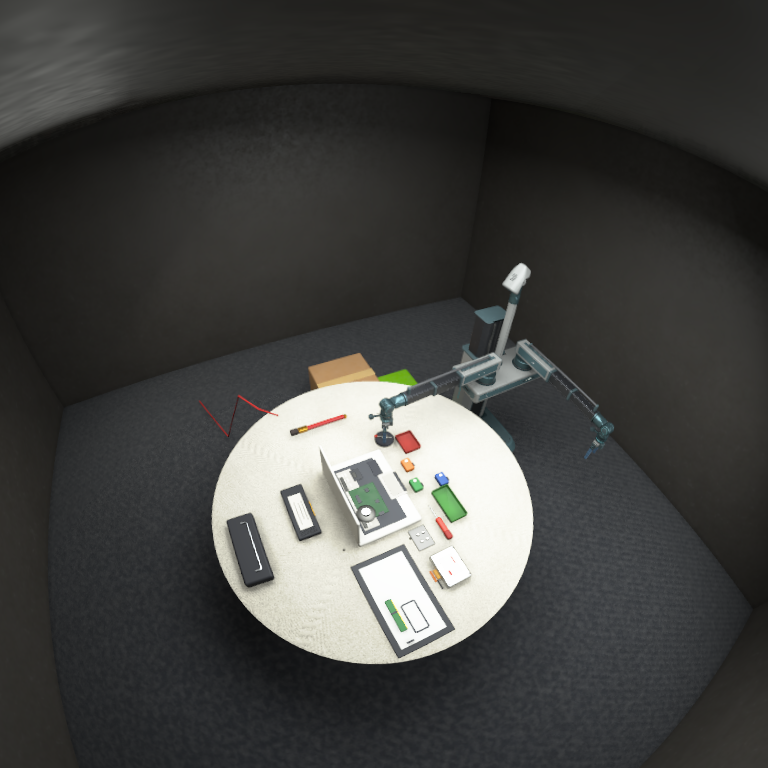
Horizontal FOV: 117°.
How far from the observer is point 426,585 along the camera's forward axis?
151.4cm

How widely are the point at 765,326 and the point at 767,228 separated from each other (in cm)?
64.7

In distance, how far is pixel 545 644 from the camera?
183.9 cm

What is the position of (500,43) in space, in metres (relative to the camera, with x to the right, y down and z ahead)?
(0.193, -0.565, 0.420)

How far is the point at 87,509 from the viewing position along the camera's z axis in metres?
2.281

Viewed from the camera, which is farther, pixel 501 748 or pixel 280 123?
pixel 280 123

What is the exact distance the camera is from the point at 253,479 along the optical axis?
1882 mm

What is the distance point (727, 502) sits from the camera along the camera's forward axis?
2009 mm

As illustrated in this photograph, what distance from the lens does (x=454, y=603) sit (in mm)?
1458

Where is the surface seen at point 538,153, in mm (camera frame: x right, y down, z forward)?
(1447, -2159, 2855)

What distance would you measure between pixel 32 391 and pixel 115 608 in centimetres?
215.3

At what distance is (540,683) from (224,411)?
3.248 meters

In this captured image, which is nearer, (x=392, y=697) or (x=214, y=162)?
(x=392, y=697)

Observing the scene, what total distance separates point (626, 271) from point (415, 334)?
2.302 m

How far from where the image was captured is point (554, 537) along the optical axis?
241.1 centimetres

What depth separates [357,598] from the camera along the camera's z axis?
1466mm

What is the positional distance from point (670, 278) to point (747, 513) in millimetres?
1964

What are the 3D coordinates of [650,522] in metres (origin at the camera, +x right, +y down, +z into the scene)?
(2.229, 1.158, 2.443)

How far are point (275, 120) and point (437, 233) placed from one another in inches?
84.99

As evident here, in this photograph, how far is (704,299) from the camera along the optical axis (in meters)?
1.950

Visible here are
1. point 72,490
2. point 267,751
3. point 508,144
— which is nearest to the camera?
point 267,751

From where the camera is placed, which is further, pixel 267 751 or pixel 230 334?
pixel 230 334

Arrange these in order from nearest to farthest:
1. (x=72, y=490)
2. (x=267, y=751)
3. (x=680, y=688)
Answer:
(x=267, y=751) < (x=680, y=688) < (x=72, y=490)
